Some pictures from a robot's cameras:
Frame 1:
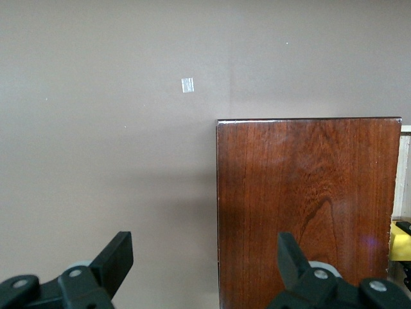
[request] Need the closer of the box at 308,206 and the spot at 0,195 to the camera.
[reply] the box at 308,206
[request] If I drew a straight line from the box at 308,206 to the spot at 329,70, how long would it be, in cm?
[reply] 32.8 centimeters
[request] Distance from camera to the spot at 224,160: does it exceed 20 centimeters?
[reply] yes
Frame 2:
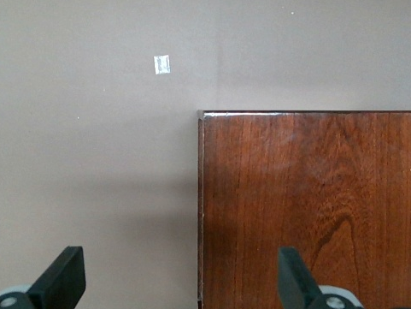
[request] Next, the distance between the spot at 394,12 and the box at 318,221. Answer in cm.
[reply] 39.5 centimeters
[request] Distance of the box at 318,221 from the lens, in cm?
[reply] 37.2 centimeters
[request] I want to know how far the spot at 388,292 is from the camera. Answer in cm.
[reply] 38.7 centimeters
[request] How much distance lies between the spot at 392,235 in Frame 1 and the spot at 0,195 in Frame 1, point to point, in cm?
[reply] 82.0 centimeters
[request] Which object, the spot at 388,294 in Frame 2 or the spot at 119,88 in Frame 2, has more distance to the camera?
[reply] the spot at 119,88 in Frame 2
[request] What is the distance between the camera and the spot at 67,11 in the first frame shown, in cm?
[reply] 51.6 centimeters
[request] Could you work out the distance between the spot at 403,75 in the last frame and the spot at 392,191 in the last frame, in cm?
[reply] 28.7 centimeters
